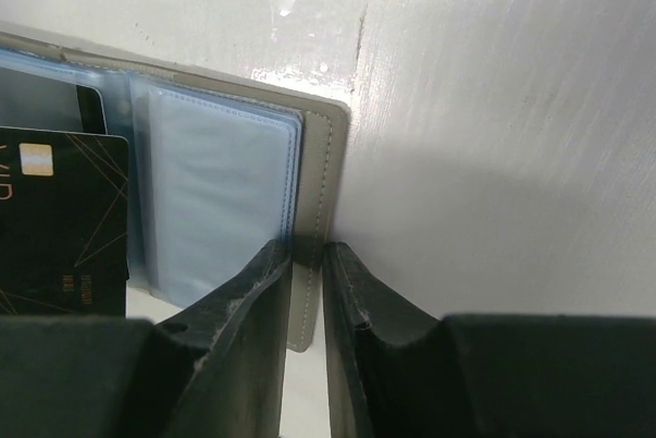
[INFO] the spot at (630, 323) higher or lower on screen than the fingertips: Lower
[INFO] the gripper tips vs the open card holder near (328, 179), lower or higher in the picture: Lower
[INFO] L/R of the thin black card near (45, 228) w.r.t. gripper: Left
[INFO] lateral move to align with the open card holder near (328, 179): 0.7 centimeters right
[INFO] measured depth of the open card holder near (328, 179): 13.5 centimeters
